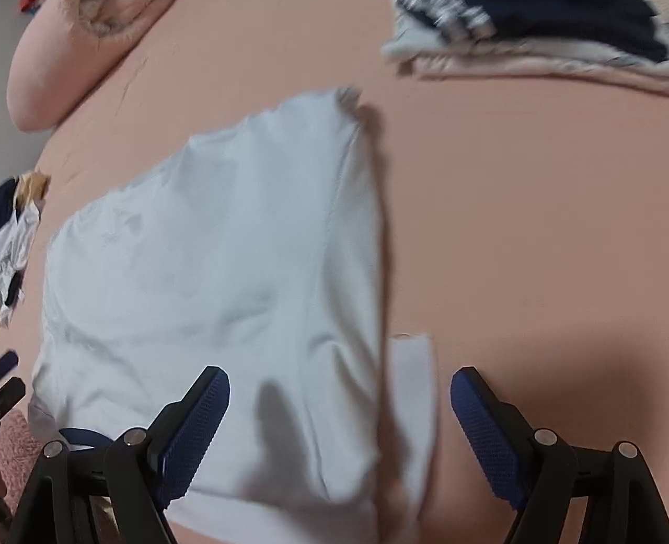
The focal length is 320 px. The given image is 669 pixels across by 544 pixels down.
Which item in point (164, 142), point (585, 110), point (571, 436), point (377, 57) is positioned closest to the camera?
point (571, 436)

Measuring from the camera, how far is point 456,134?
16.1cm

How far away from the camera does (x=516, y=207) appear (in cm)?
13.6

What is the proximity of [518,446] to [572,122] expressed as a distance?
17.6cm

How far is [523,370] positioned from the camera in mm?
114

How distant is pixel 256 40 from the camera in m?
0.30

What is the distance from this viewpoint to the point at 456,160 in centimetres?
15.6

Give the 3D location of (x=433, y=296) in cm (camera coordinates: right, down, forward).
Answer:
(4.4, 1.1, 13.9)

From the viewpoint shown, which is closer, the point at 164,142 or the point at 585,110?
the point at 585,110

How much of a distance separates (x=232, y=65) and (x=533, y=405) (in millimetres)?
391

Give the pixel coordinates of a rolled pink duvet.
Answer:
(87, 18)

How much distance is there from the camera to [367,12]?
241 mm

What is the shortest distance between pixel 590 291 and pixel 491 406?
3.04 inches

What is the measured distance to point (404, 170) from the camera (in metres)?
0.17

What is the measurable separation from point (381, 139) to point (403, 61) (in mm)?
80

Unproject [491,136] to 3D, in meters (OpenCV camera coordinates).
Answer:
(0.086, -0.075, 0.153)

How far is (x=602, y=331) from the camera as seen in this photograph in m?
0.10

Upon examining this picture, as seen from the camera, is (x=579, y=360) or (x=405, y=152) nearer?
(x=579, y=360)
